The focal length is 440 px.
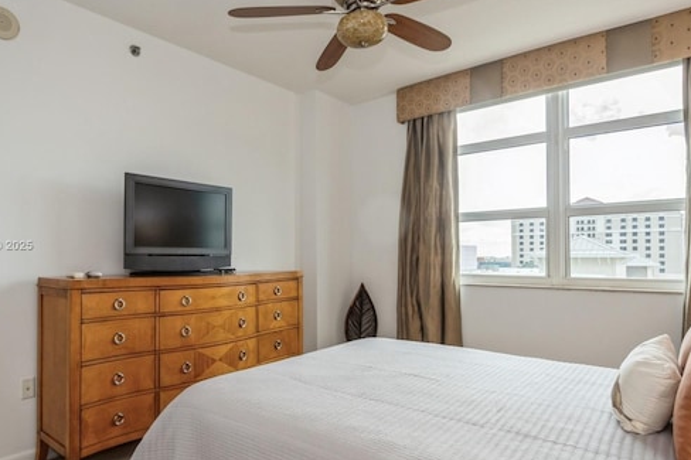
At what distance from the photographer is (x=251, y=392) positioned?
1.56 meters

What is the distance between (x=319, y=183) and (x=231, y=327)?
1840mm

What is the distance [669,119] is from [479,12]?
4.99 ft

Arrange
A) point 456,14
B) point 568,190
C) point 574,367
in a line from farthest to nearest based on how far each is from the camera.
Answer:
point 568,190 > point 456,14 > point 574,367

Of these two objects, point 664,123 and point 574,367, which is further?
point 664,123

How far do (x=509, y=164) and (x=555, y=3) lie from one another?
131 cm

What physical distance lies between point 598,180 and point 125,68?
350cm

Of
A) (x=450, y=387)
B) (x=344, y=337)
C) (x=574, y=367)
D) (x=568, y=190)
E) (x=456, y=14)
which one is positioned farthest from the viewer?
(x=344, y=337)

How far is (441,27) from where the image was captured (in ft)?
10.3

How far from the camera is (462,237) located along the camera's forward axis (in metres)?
4.08

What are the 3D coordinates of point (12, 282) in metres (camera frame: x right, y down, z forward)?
(-1.86, 0.29, 2.28)

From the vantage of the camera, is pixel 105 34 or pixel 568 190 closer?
pixel 105 34

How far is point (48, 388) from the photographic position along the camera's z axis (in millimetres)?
2197

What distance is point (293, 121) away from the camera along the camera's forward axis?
168 inches

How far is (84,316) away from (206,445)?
3.47 feet

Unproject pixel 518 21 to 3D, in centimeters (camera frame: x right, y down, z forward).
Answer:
(114, -138, 311)

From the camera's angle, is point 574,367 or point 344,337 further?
point 344,337

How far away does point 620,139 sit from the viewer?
3.45 m

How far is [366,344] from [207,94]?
233 centimetres

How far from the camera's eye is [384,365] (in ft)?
6.64

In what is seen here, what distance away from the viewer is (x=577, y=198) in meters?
3.57

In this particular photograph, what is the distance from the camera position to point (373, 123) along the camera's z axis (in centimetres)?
450

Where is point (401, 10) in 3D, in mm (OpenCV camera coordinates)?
(337, -1370, 2858)
